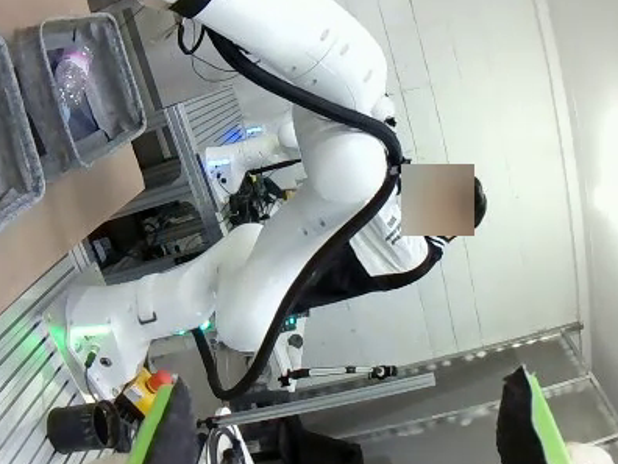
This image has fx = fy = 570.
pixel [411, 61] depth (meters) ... 3.41
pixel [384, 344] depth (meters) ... 4.07
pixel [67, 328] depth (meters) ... 0.94
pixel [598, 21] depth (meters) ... 2.50
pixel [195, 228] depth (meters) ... 2.91
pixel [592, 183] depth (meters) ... 3.22
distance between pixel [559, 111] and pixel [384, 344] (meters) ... 2.06
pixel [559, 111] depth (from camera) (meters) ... 3.43
